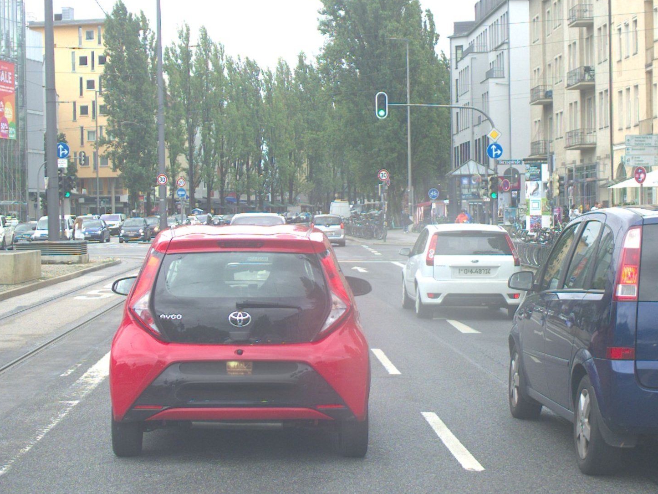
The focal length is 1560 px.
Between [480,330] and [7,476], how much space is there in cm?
1289

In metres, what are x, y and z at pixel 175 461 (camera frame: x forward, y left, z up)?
(9.58, 0.95, -1.31)

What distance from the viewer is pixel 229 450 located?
395 inches

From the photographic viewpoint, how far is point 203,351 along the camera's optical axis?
29.5 ft

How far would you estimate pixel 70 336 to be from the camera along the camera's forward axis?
1949 cm

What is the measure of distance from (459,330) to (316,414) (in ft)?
40.6

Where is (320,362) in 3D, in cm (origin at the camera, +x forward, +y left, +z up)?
(906, 5, -66)

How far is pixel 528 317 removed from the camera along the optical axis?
2346 centimetres

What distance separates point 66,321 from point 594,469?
46.2 feet

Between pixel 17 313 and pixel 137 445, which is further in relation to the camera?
pixel 17 313

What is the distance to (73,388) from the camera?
1374 centimetres

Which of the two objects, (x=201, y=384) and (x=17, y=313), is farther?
(x=17, y=313)

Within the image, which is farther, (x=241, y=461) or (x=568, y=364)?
(x=568, y=364)

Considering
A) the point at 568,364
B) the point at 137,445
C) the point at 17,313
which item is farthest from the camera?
the point at 17,313

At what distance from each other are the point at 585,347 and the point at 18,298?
2104cm

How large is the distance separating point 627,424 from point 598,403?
2.25 feet

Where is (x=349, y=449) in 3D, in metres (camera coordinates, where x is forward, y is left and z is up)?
(10.14, -0.13, -1.31)

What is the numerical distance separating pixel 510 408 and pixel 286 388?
4217 mm

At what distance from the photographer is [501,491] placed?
28.8ft

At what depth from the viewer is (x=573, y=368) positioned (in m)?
8.74

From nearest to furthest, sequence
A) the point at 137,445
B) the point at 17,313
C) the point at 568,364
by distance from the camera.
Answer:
1. the point at 137,445
2. the point at 568,364
3. the point at 17,313

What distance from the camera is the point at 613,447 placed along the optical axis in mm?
8719

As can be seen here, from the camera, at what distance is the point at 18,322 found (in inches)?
881
